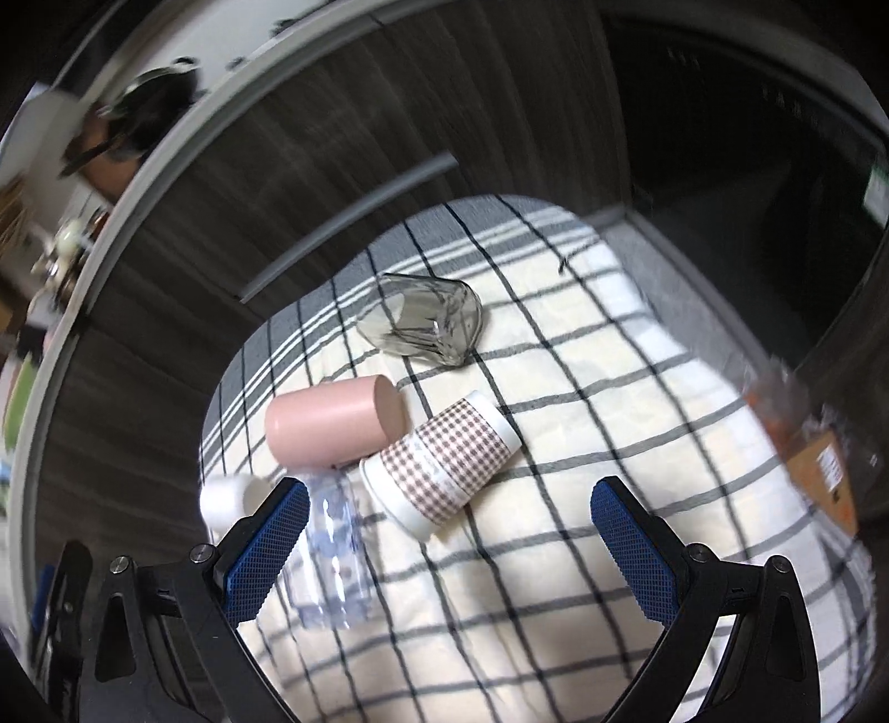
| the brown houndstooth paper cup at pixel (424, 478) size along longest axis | 3.6 inches |
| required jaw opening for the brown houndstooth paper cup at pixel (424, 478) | 2.2 inches |
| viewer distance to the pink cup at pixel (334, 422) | 9.8 inches |
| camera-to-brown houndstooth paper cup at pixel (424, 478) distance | 7.8 inches |
